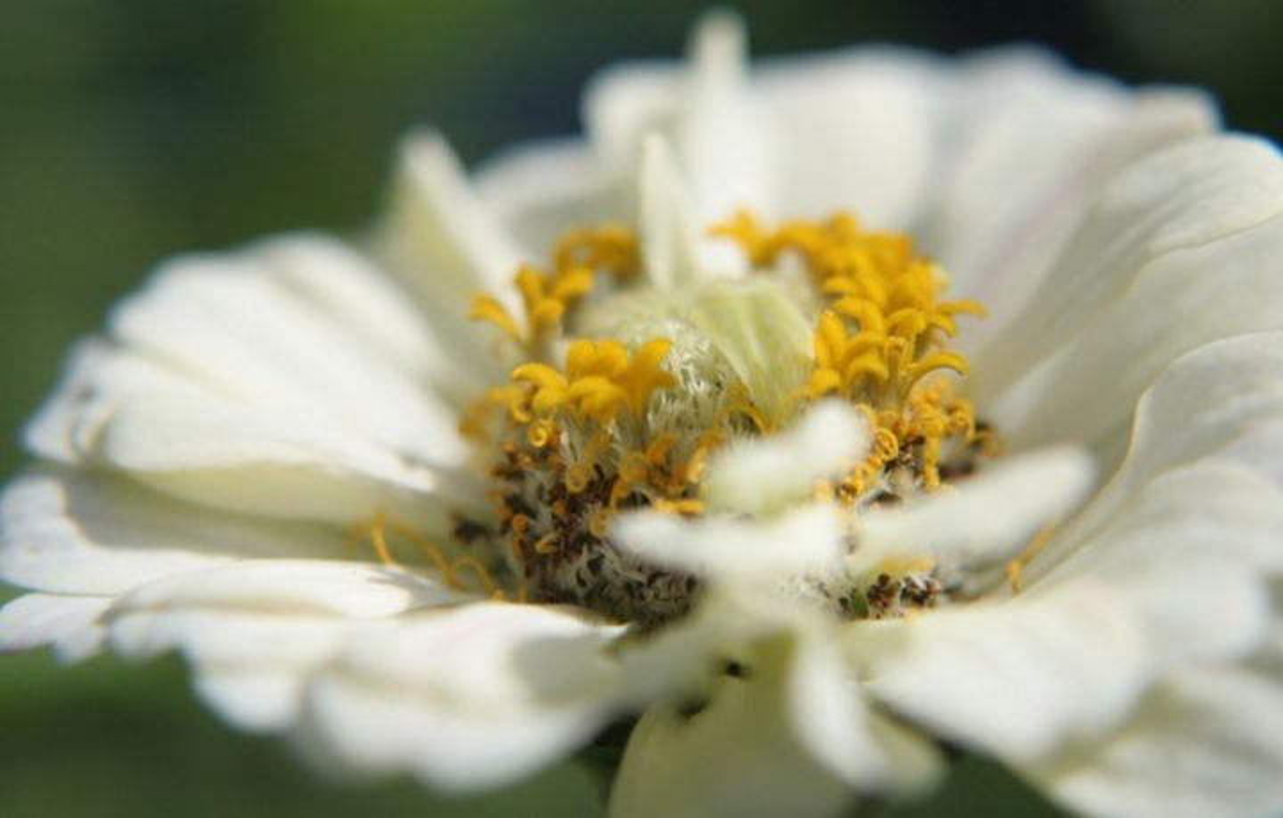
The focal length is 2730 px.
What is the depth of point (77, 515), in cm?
12.3
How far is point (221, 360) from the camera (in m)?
0.133
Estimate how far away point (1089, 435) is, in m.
0.125
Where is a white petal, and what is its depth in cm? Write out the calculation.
Position in the image: (261, 387)
Edges: (65, 380), (453, 412)
Size in the image = sqrt((453 - 65)**2 + (412 - 380)**2) = 389 px
Actual size ~ 1.9 cm
Distance = focal length * actual size / size in the image = 2730 * 1.9 / 389 = 13.3 cm
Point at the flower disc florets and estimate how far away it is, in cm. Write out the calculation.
Position in the image: (710, 392)
Edges: (485, 457), (980, 310)
Size in the image = sqrt((980 - 485)**2 + (457 - 310)**2) = 516 px
Actual size ~ 2.3 cm
Distance = focal length * actual size / size in the image = 2730 * 2.3 / 516 = 12.2 cm
